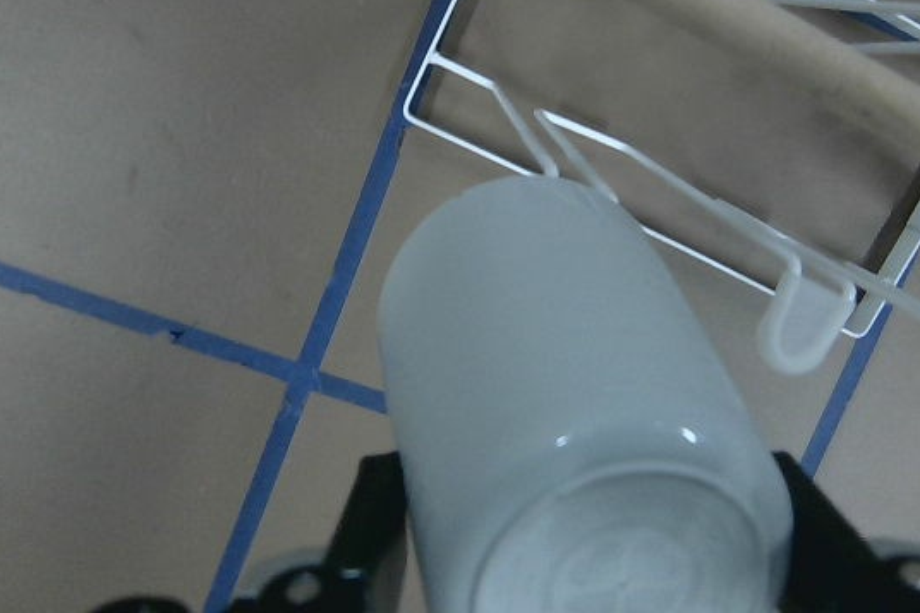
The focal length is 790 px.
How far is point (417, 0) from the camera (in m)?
0.321
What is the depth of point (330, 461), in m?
0.353
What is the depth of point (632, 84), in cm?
33.5
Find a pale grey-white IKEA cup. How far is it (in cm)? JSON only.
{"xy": [591, 471], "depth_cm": 11.0}
